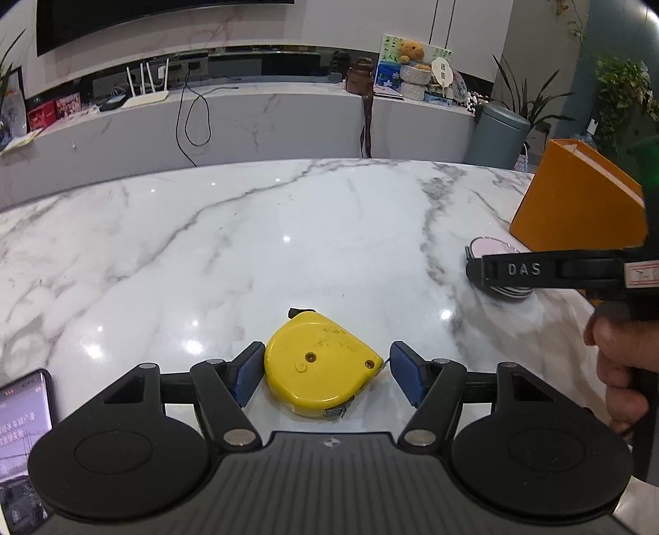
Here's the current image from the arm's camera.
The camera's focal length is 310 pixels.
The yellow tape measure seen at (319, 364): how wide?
Approx. 4.7 cm.
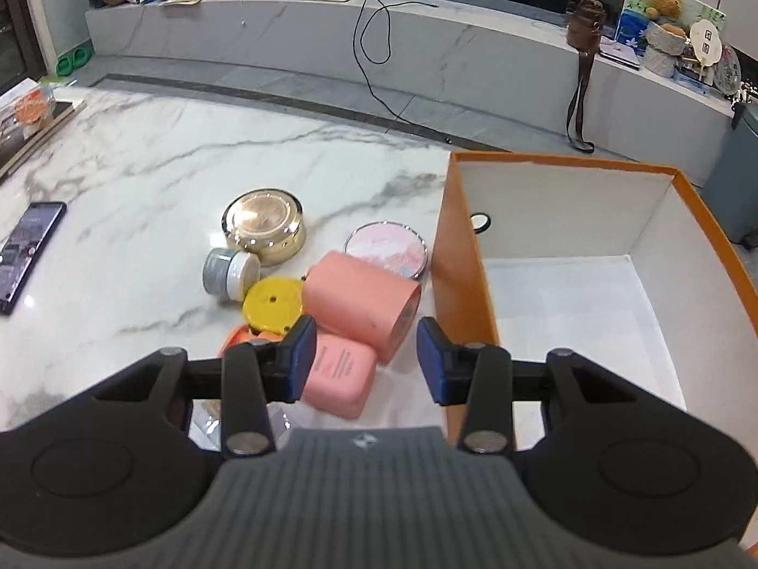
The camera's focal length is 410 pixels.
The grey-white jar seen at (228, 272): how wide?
Approx. 4.3 cm.
